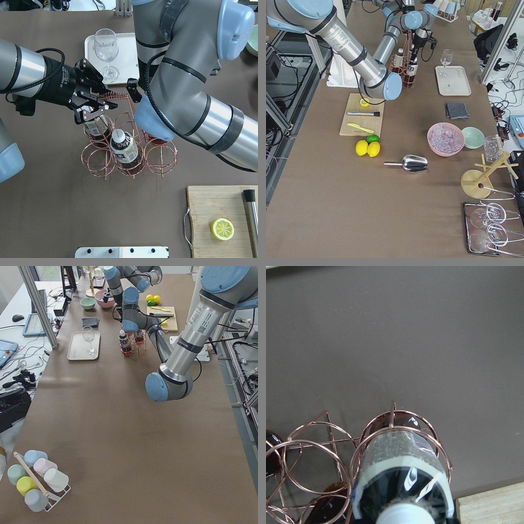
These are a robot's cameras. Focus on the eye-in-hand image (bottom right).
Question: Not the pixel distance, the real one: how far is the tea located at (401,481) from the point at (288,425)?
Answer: 23.2 centimetres

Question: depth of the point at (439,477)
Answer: 15.9 centimetres

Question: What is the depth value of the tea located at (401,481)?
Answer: 15.0 centimetres

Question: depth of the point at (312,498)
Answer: 35.9 centimetres

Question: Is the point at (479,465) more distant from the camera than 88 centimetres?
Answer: no

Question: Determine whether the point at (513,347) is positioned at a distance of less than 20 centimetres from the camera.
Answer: no

